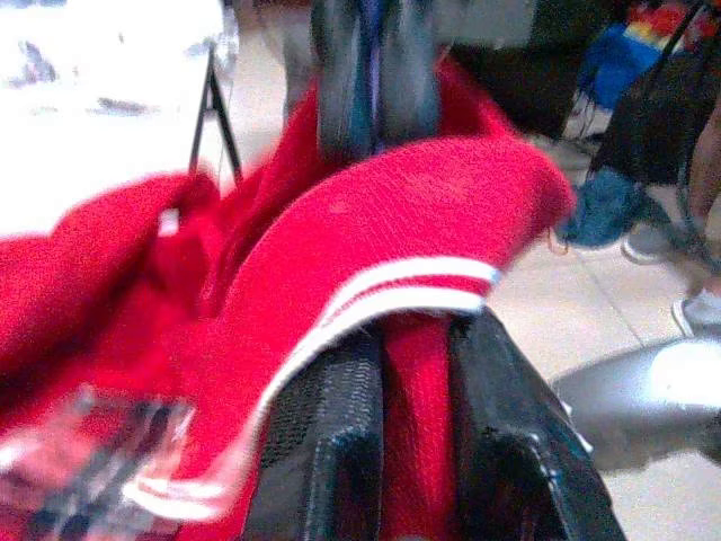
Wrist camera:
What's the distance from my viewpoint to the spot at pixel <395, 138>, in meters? approx. 0.104 meters
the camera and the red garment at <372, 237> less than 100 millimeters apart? yes
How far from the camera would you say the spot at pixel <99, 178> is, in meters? approx. 0.433 meters
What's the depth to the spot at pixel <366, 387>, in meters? approx. 0.063 meters
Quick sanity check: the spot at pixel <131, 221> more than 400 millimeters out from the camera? no
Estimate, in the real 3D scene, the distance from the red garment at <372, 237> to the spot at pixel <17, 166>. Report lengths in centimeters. approx. 52.6 centimeters
